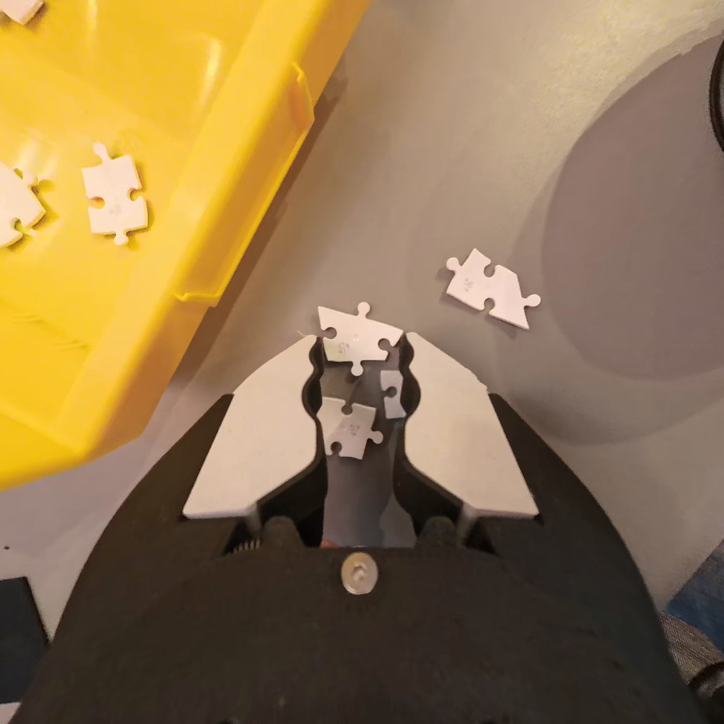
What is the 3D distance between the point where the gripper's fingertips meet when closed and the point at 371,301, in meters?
0.019

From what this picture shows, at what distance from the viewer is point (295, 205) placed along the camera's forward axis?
141 millimetres

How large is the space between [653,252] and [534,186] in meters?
0.063

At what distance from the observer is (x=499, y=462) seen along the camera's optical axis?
71mm

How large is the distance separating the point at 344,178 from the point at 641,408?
17.8 cm

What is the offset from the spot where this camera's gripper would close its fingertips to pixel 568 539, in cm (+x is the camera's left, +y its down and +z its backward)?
(-3.8, 4.4, 8.6)

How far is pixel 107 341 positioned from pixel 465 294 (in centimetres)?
13.8

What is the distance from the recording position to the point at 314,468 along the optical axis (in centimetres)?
7.0

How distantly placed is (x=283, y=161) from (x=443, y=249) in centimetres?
7.6

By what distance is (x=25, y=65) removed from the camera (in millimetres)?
133

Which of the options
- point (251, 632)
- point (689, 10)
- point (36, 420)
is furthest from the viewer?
point (689, 10)

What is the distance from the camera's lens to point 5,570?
168 millimetres

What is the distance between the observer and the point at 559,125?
13.6 cm

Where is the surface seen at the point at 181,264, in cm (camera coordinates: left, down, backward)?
(5.5, -3.0, -9.4)

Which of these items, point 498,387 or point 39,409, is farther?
point 498,387

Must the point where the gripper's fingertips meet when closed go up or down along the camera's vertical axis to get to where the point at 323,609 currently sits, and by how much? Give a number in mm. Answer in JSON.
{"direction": "down", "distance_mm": 47}

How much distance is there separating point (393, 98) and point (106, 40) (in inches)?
4.98

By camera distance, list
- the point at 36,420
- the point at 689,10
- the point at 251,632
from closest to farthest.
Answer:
the point at 251,632 → the point at 36,420 → the point at 689,10

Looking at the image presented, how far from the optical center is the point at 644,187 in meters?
0.138

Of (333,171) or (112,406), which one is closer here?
(112,406)

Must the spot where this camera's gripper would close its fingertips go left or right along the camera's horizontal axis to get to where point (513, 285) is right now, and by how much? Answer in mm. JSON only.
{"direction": "right", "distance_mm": 70}

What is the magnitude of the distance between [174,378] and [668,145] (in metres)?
0.252

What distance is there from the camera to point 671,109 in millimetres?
134

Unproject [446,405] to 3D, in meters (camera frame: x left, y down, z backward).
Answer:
(-0.024, 0.013, -0.088)

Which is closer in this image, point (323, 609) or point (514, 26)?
point (323, 609)

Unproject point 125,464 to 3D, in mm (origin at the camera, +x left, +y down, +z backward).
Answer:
(120, 52, -153)

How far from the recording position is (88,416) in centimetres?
9.7
